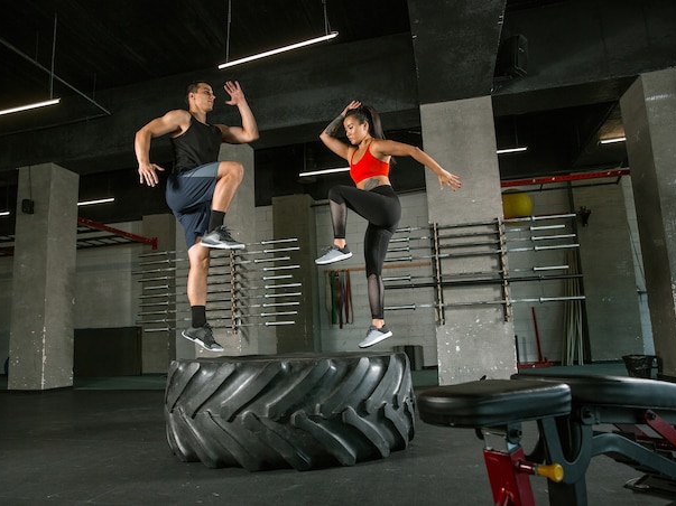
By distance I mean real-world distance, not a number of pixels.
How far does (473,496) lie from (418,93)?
4.67 m

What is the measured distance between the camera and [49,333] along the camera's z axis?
21.9 feet

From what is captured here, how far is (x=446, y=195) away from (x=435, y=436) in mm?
3136

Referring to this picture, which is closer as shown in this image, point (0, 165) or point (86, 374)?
point (0, 165)

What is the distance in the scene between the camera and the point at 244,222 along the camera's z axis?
241 inches

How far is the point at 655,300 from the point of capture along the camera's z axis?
498cm

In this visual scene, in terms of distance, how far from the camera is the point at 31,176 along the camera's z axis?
7.04 m

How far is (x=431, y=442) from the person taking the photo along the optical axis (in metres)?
2.42

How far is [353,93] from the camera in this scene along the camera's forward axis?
5.77 metres

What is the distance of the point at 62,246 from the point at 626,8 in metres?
7.77

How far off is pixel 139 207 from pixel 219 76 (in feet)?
16.8

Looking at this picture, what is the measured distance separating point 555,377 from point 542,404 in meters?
0.35

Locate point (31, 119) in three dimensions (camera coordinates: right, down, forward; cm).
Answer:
(-439, -192, 698)

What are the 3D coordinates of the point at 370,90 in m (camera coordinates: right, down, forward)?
(0.39, -1.93, 5.74)

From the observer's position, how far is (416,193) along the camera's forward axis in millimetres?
9377

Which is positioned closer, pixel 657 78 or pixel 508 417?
pixel 508 417

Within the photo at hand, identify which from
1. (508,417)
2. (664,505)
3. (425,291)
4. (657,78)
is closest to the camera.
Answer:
(508,417)

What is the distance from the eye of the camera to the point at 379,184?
8.64ft

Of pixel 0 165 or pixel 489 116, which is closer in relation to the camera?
pixel 489 116

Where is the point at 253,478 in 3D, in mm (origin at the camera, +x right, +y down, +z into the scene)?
(-320, 861, 1852)

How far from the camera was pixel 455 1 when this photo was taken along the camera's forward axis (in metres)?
3.99

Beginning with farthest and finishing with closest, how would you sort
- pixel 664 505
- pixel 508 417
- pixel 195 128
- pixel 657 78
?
1. pixel 657 78
2. pixel 195 128
3. pixel 664 505
4. pixel 508 417

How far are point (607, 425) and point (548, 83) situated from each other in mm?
3881
